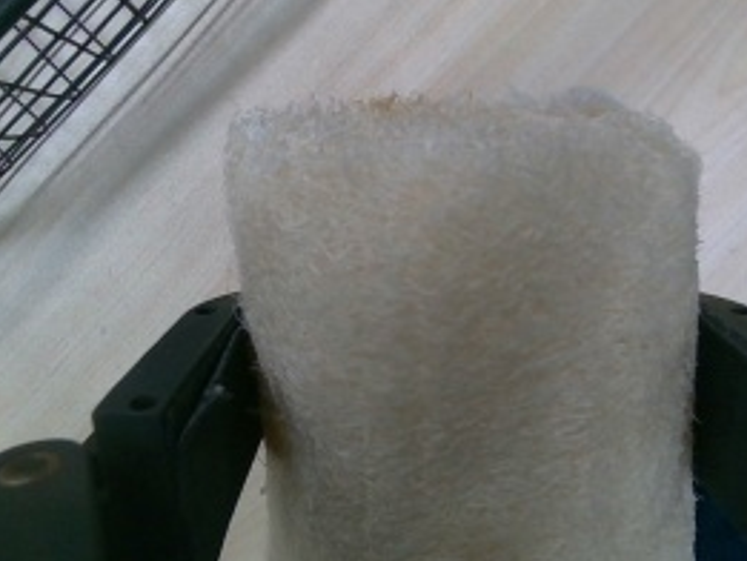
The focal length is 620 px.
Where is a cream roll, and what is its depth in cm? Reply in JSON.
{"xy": [465, 364], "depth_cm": 7.1}
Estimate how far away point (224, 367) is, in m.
0.080
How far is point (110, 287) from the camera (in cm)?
18.3
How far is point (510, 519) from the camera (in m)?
0.074
